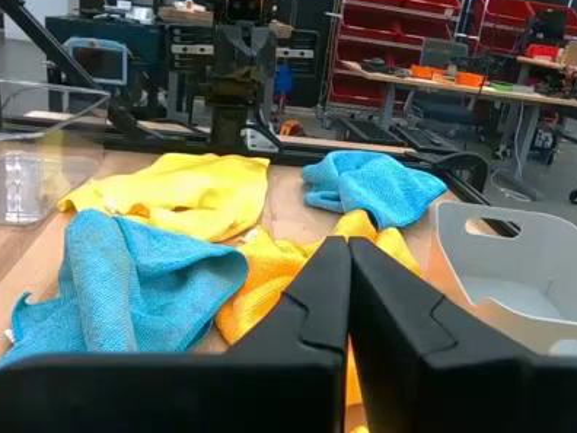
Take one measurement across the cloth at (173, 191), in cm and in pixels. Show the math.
True span ≈ 20.2 cm
Opposite edges: (87, 182), (262, 202)
Span in pixels = √((262 - 87)² + (202 - 182)²) = 176 px
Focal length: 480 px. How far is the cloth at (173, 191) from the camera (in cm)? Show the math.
Distance from the camera = focal length × true span / span in pixels = 480 × 20.2 / 176 = 55.1 cm
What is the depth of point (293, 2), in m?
3.828
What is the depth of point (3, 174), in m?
0.439
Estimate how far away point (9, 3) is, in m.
0.637
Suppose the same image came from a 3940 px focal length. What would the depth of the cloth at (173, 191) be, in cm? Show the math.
Distance from the camera = focal length × true span / span in pixels = 3940 × 20.2 / 176 = 452.2 cm
